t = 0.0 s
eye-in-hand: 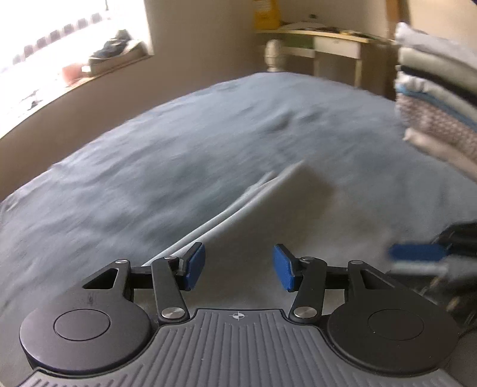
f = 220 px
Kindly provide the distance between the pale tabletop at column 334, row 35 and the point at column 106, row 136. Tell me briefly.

approx 116.0 centimeters

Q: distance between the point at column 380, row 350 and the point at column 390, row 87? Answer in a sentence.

They're about 159.8 centimeters apart.

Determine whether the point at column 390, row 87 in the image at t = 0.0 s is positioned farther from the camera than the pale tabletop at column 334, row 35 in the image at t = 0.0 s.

yes

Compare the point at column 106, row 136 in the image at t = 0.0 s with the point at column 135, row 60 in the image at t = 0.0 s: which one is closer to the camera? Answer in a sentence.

The point at column 106, row 136 in the image at t = 0.0 s is closest.

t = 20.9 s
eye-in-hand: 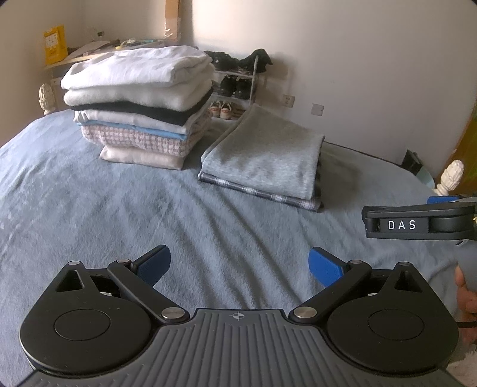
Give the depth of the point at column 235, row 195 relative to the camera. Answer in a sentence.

I'd say 42.9 centimeters.

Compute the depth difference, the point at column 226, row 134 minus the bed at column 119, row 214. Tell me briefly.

9.5 centimeters behind.

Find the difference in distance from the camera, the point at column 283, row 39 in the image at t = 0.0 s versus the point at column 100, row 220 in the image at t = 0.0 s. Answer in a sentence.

That's about 84.8 centimeters.

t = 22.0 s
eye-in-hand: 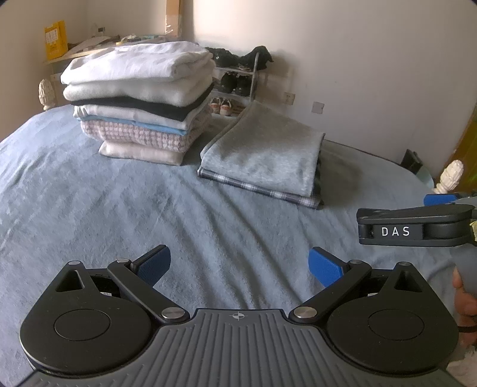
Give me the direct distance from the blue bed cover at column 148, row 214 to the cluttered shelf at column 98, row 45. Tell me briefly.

Best guess: 142.1 centimeters.

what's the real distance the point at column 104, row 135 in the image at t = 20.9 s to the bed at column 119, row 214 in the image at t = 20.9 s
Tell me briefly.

Best guess: 19.8 centimeters.

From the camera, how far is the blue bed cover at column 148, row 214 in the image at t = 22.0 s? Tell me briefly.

36.7 centimeters from the camera.

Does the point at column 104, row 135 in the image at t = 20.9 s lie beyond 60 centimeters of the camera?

no

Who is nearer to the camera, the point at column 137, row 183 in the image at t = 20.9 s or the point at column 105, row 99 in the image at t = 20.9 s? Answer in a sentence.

It's the point at column 105, row 99 in the image at t = 20.9 s.

